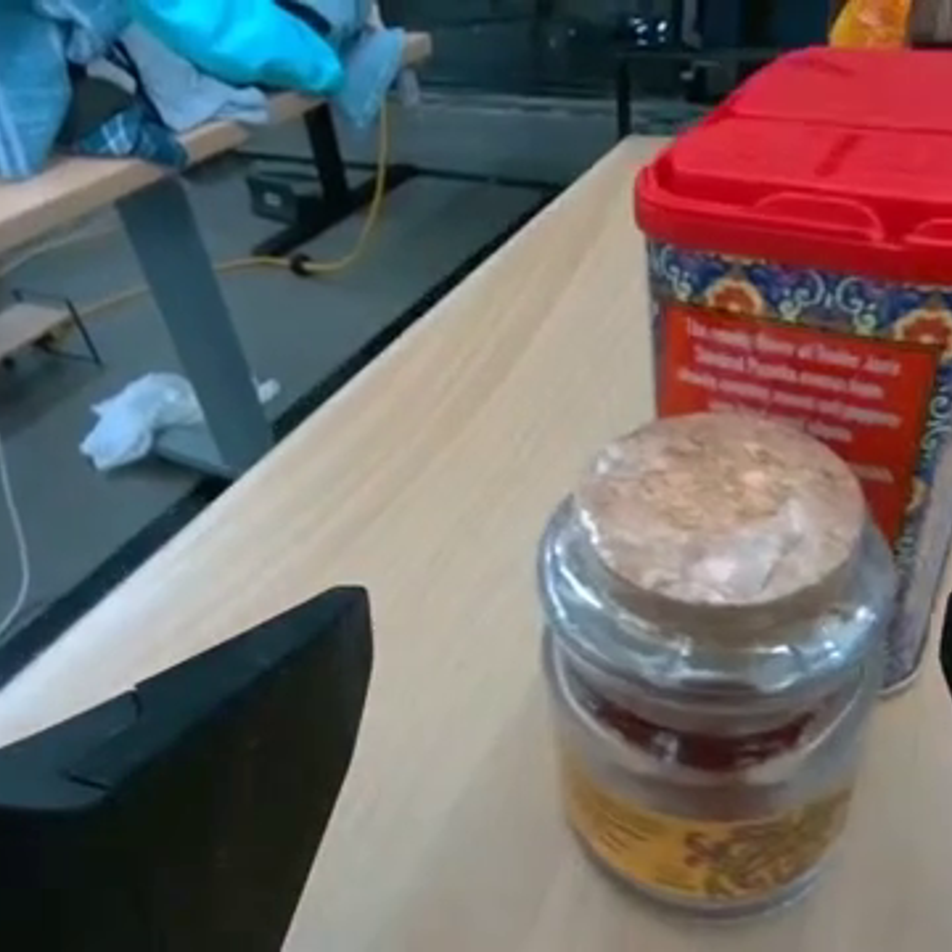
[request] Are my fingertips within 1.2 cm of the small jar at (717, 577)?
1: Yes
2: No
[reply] 2
